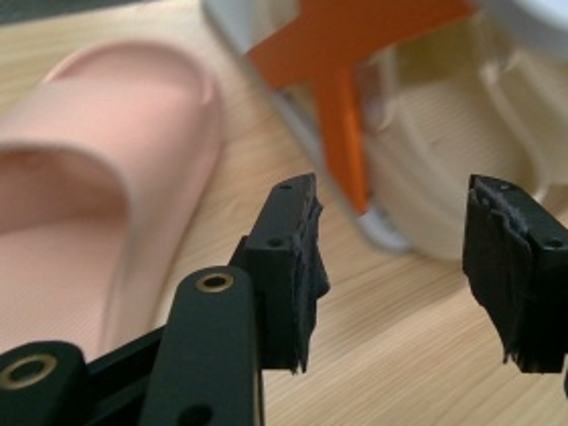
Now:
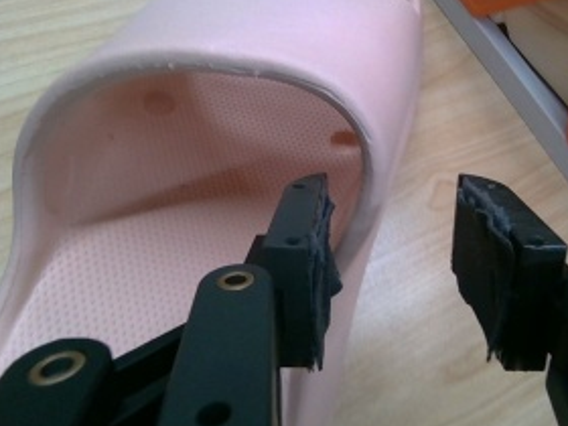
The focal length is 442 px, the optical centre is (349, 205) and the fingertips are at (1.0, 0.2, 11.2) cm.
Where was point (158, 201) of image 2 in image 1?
[26, 224]
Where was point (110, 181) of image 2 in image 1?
out of view
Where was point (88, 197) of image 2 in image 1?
out of view
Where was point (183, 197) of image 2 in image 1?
[44, 221]
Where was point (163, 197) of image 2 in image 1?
[29, 222]
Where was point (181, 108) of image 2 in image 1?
[45, 166]
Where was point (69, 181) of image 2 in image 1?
out of view
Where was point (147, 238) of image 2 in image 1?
[15, 246]
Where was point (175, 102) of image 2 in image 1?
[41, 160]
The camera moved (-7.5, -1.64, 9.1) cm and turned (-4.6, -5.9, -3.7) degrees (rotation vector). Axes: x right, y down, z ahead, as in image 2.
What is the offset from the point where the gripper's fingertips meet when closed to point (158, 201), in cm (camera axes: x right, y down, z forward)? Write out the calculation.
Match in image 1: (26, 224)
Lens distortion: small
With the camera's turn undone = (26, 224) rotated by (4.6, 5.9, 3.7) degrees = (91, 170)
Disparity in x = 91 - 158 = -67 px
Pixels from centre = 91 - 349 = -258 px
Depth = (focal length * move right - pixels from centre * move ahead) / disparity = (442 * (-7.5) - (-258) * 9.1) / (-67) = (-3315 - (-2347.8)) / (-67) = -967.2 / (-67) = 14.4 cm
Right of the camera = (x - centre x) * depth / focal length = (158 - 349) * 14.4 / 442 = -6.2 cm
Down from the camera = (y - centre y) * depth / focal length = (201 - 205) * 14.4 / 442 = -0.1 cm
From the fingertips = (right, down, depth) - fingertips = (-6.2, -0.1, 14.4) - (1.0, 0.2, 11.2) = (-7.2, -0.3, 3.2) cm
Is that point where the fingertips would close? no
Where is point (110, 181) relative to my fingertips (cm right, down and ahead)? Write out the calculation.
Match in image 1: out of view, so can't triangulate
Estimated depth ~ 13.1 cm
Right of the camera = (x - centre x) * depth / focal length = (110 - 349) * 13.1 / 442 = -7.1 cm
Down from the camera = (y - centre y) * depth / focal length = (181 - 205) * 13.1 / 442 = -0.7 cm
From the fingertips = (right, down, depth) - fingertips = (-7.1, -0.7, 13.1) - (1.0, 0.2, 11.2) = (-8.1, -0.9, 1.9) cm
Is that point where the fingertips would close? no
